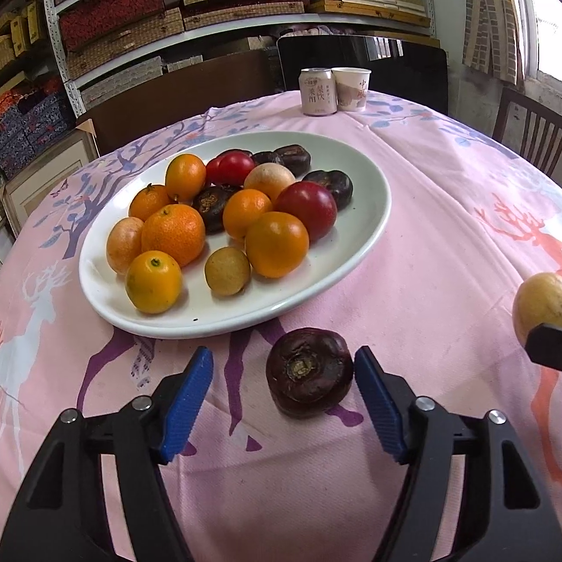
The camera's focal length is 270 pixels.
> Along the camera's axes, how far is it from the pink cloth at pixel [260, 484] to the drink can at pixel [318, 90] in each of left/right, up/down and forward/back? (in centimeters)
right 7.2 cm, up 42.4 cm, forward 26.7 cm
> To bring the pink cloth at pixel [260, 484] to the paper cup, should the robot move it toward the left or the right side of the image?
right
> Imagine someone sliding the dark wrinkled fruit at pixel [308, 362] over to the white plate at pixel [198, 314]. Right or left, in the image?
left
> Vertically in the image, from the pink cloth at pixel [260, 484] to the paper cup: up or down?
up
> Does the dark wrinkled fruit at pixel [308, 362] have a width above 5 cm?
no
